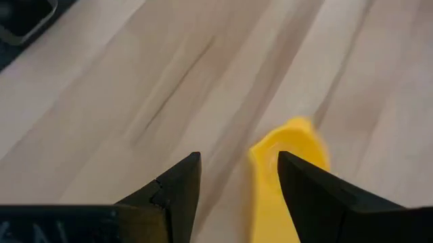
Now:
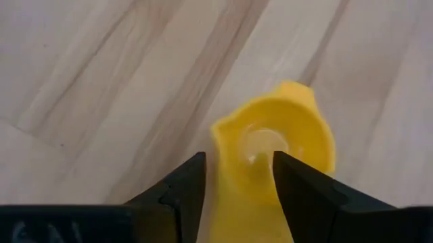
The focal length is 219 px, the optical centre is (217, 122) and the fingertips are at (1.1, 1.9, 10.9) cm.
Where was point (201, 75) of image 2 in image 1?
[249, 109]
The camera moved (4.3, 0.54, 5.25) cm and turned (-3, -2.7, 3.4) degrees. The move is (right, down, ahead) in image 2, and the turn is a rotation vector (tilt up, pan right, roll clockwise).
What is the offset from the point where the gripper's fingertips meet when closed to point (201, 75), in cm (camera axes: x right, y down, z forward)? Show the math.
Match in image 1: (249, 109)
Lens distortion: small
Without the rotation = (249, 109) rotated by (3, 2.7, -3.4) degrees = (259, 95)
Shift in x = 259 − 201 = 58 px
Pixels from centre = 259 − 217 = 42 px
Depth = (focal length × move right − pixels from centre × move ahead) ÷ shift = (219 × 4.3 − 42 × 5.25) ÷ 58 = (941.7 − 220.5) ÷ 58 = 721.2 ÷ 58 = 12.4 cm
Right of the camera = (x − centre x) × depth ÷ focal length = (201 − 217) × 12.4 ÷ 219 = -0.9 cm
Down from the camera = (y − centre y) × depth ÷ focal length = (75 − 122) × 12.4 ÷ 219 = -2.7 cm
Offset = (right, down, depth) − fingertips = (-0.9, -2.7, 12.4) − (1.1, 1.9, 10.9) = (-2.0, -4.6, 1.5) cm
Between the fingers? no
